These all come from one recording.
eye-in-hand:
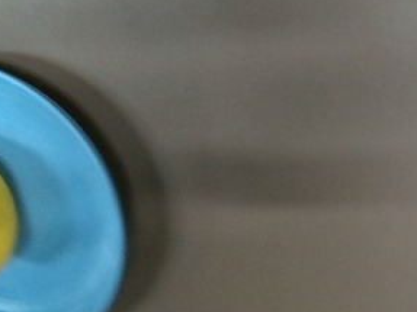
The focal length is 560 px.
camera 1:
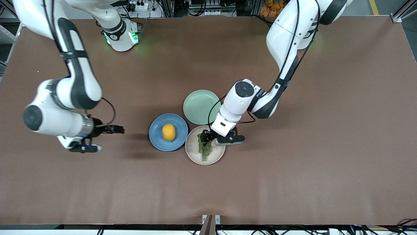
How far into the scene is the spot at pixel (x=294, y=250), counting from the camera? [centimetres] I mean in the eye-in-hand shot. about 33.8 centimetres
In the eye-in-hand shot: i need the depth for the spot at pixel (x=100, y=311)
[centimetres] about 37.0 centimetres
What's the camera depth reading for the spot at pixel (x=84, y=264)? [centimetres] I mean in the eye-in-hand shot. about 37.9 centimetres
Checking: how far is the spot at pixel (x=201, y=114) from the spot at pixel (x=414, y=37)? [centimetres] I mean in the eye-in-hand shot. about 12.6 centimetres
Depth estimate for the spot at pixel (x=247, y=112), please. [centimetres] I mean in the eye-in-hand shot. about 31.8 centimetres
